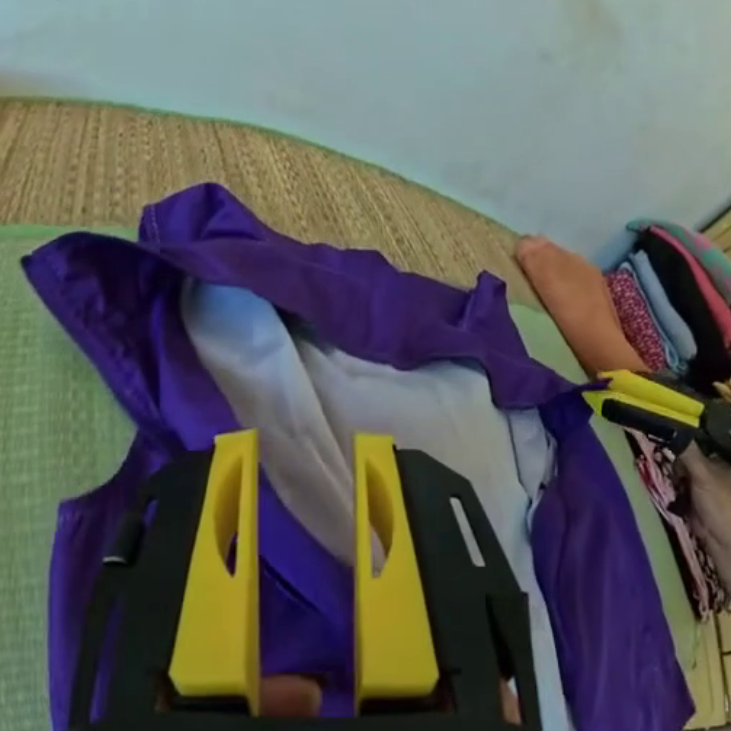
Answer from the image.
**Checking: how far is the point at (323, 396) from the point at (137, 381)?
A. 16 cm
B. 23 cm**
A

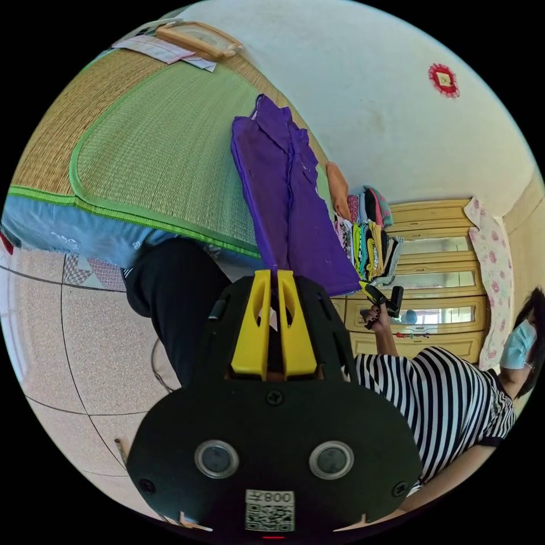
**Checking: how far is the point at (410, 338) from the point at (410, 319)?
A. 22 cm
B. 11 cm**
A

